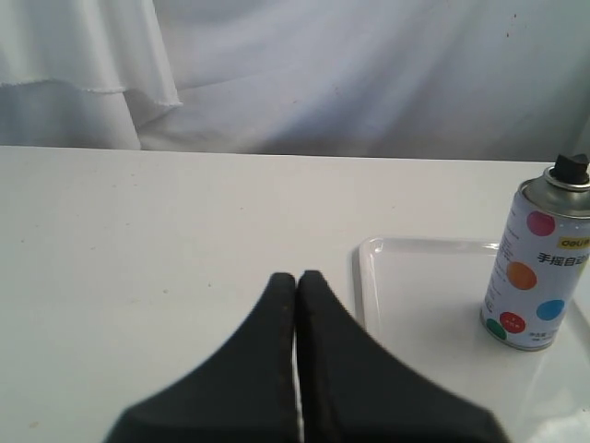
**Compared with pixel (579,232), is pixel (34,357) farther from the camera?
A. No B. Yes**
B. Yes

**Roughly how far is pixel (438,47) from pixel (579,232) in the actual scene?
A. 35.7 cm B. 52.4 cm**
B. 52.4 cm

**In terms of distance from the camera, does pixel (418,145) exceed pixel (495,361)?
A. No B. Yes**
B. Yes

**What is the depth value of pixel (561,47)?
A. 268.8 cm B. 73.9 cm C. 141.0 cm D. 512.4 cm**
B. 73.9 cm

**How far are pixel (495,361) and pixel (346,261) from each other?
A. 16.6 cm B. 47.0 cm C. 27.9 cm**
A. 16.6 cm

